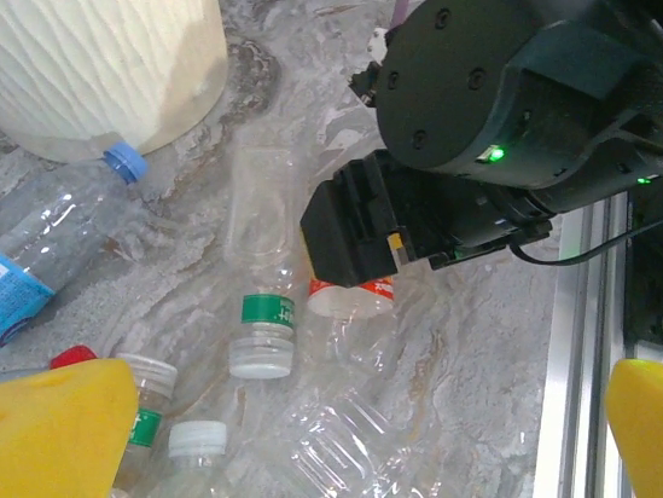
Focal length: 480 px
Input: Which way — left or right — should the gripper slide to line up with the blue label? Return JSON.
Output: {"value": "left"}
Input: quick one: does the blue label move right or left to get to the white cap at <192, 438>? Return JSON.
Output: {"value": "right"}
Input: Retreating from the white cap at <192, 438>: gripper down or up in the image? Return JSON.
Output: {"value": "up"}
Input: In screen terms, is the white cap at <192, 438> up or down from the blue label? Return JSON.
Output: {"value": "down"}
